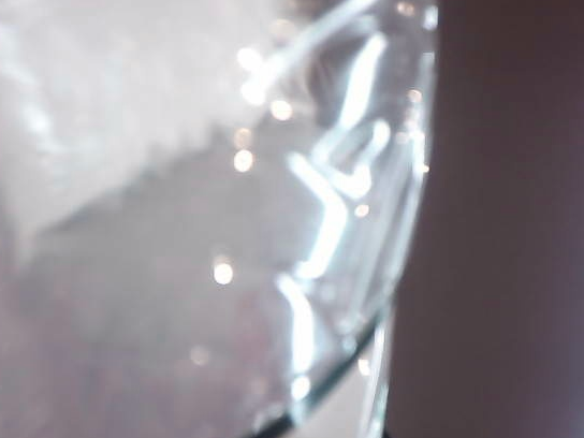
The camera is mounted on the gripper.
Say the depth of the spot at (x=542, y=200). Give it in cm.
41.6 cm

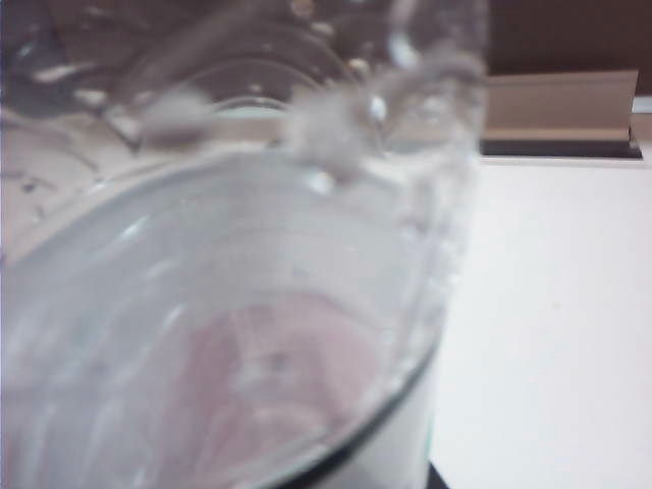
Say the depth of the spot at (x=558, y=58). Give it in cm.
46.4 cm

